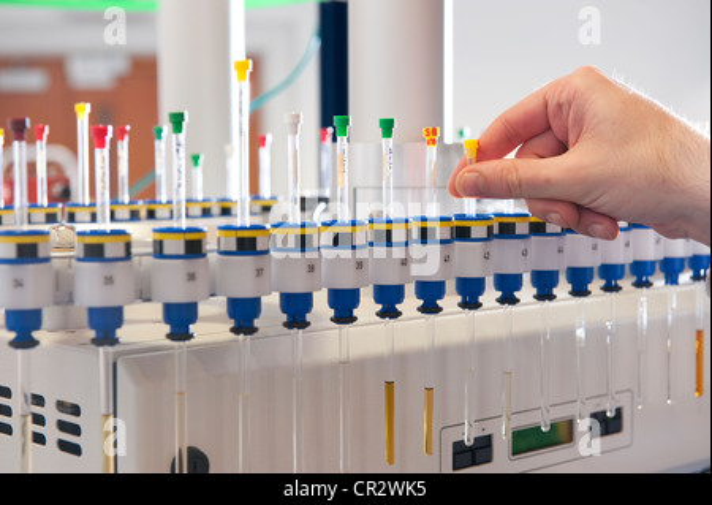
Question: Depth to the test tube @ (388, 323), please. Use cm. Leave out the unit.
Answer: 70.8

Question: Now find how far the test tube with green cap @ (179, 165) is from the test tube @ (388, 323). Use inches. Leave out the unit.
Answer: 5.0

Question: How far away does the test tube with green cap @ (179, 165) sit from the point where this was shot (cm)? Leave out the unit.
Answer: 68.1

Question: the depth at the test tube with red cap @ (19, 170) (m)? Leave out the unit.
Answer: 0.644

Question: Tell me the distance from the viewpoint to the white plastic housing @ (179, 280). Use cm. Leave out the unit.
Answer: 62.4

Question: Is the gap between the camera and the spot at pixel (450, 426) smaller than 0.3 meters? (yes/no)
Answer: no

